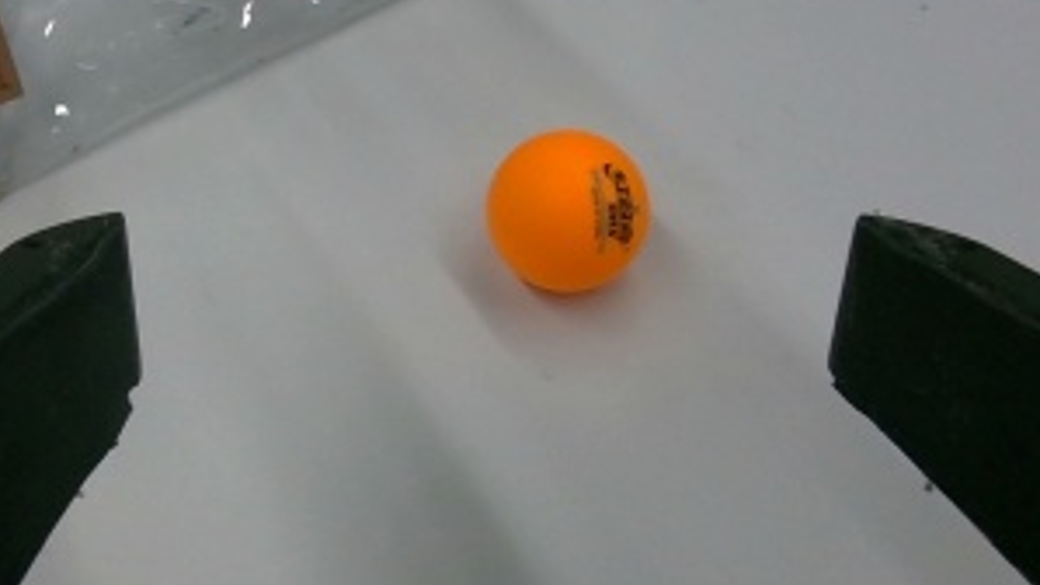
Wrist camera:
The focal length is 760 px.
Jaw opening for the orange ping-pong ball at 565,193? 38 mm
